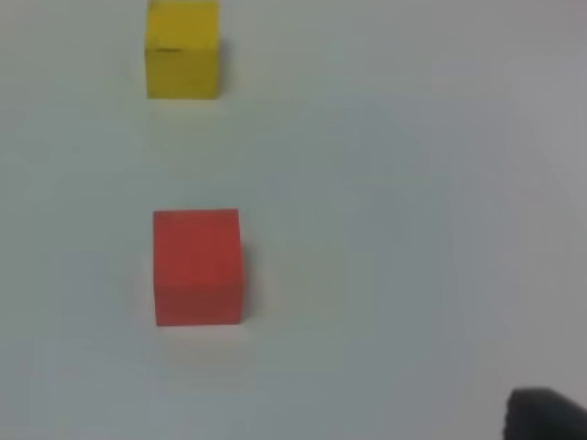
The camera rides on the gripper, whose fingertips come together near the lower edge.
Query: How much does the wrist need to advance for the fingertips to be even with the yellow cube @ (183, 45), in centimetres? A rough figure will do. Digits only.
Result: 35
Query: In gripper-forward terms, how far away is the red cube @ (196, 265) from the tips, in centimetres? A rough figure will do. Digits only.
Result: 23
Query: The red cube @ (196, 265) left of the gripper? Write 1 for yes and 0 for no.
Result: 0
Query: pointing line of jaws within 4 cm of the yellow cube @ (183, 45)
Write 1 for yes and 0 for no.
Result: 1
